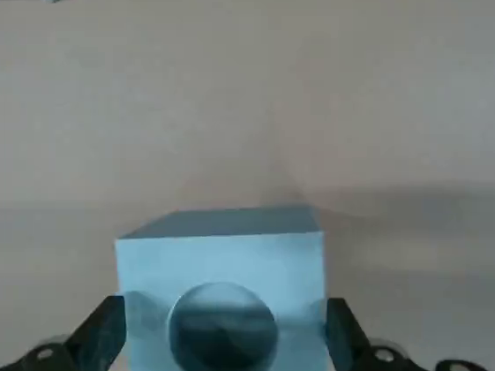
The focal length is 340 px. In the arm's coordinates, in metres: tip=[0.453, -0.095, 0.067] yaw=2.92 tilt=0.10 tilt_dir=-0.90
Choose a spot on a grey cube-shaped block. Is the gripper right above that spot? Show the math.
Grey cube-shaped block: at (227, 328)
Going straight down, the gripper lands at: (228, 302)
Gap right in the picture ≈ -0.001 m
Gap up in the picture ≈ -0.014 m
Picture right, in the arm's axes = (cos(yaw), sin(yaw)) = (cos(2.92), sin(2.92)) = (-0.976, 0.220)
Picture up, in the arm's axes = (-sin(yaw), cos(yaw)) = (-0.220, -0.976)
Move = gap right × picture right + gap up × picture up = -0.001 × (-0.976, 0.220) + (-0.014) × (-0.220, -0.976) = (0.004, 0.013) m
Goal = tip + move = (0.453, -0.095) + (0.004, 0.013) = (0.457, -0.082) m
Length of the move = √(0.004² + 0.013²) = 0.014 m
Lined up (within 0.02 m)? 0.014 < 0.02, so yes
